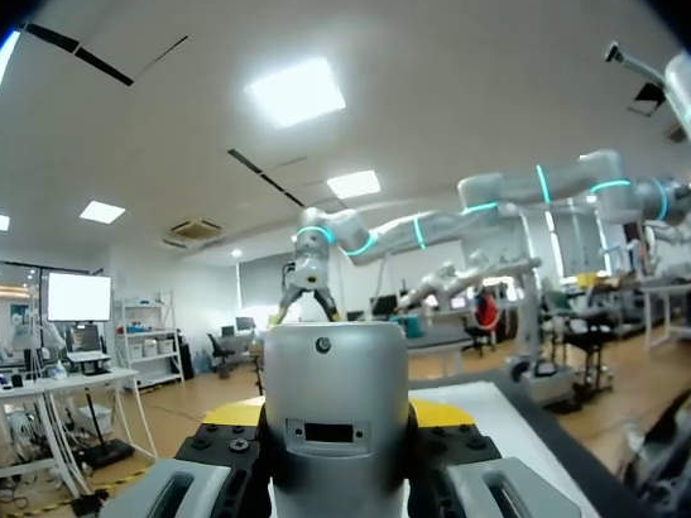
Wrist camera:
ok so point [344, 384] and point [276, 273], which one is further away from the camera in this shot point [276, 273]
How far from the camera would you say the probe located at [337, 505] is? Use feet. approx. 0.2 ft
What is the distance between the camera and point [178, 308]? Use feet. approx. 14.6 ft
Estimate the camera's range to point [399, 224]. Use feet. approx. 2.5 ft
